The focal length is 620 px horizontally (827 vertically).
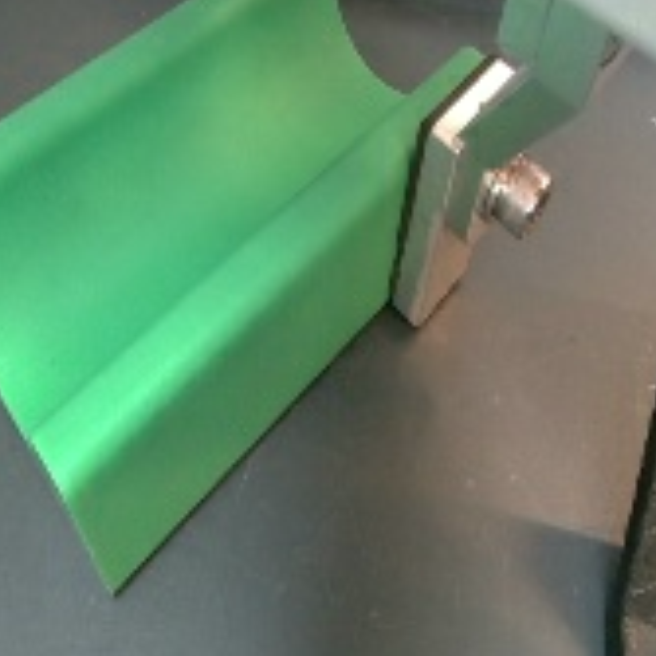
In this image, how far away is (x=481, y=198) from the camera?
123mm

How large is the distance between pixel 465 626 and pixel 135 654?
0.187ft

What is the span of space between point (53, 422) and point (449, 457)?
0.243 feet

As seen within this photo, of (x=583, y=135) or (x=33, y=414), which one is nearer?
(x=33, y=414)

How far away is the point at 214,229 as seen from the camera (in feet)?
0.440

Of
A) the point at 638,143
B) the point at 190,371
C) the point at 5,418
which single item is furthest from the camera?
the point at 638,143

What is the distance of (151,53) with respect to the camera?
13.4 centimetres

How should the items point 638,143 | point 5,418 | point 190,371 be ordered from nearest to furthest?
point 190,371 → point 5,418 → point 638,143

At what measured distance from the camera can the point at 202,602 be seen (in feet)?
0.357

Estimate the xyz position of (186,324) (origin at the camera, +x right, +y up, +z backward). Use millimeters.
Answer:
(-24, 1, -104)

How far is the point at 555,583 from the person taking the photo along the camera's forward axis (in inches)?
4.49

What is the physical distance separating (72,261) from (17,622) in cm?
5.1

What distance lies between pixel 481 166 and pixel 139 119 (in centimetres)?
7.2

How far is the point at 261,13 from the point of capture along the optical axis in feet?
0.489

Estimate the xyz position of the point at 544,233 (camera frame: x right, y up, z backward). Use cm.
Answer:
(5.2, 1.7, -15.3)

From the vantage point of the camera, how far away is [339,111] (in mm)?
157

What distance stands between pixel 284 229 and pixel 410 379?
1.50 inches

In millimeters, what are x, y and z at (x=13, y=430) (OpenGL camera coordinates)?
(-65, -16, -122)

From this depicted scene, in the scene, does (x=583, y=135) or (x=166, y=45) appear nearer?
(x=166, y=45)

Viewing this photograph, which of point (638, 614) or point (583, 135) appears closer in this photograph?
point (638, 614)

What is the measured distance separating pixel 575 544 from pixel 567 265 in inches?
2.07

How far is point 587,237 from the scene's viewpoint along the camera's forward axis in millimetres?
153

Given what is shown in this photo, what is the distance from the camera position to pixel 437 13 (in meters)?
0.196
